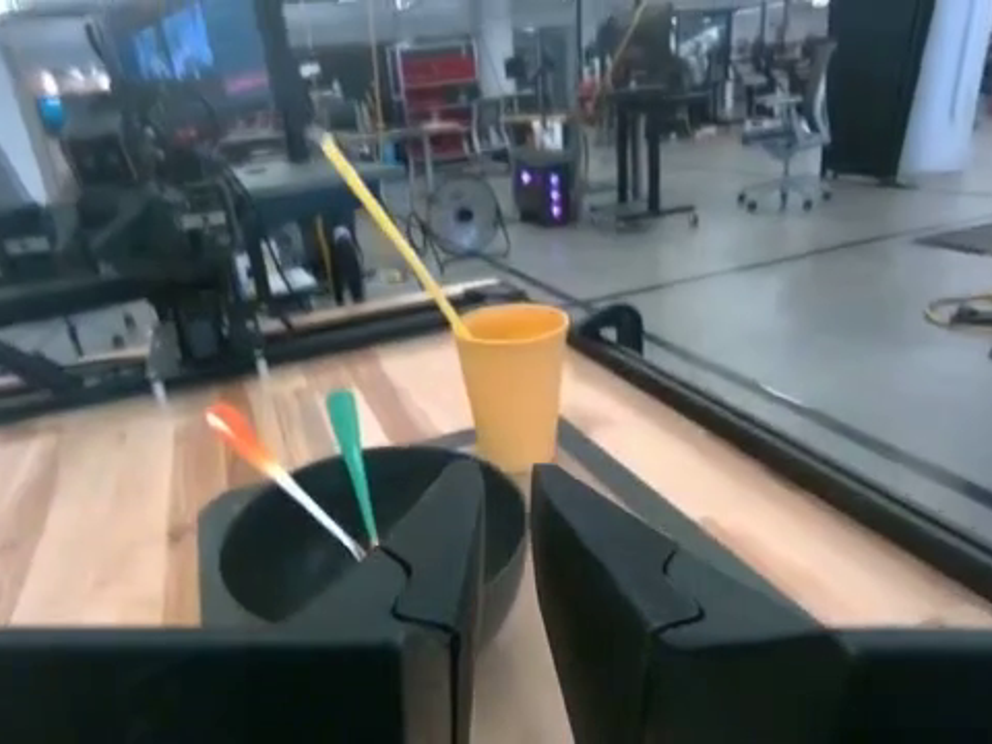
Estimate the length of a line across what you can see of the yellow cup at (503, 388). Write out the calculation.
Physical size: about 6.2 cm
Endpoints: (468, 388), (559, 388)
Apparent size = 559 - 468 = 91 px
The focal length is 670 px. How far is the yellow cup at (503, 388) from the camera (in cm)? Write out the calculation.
Depth = focal length * physical size / apparent size = 670 * 6.2 / 91 = 45.6 cm
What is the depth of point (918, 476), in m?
1.840
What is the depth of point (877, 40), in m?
4.873
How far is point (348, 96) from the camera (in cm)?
499.0
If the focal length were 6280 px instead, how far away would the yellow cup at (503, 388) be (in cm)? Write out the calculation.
Depth = focal length * physical size / apparent size = 6280 * 6.2 / 91 = 427.9 cm
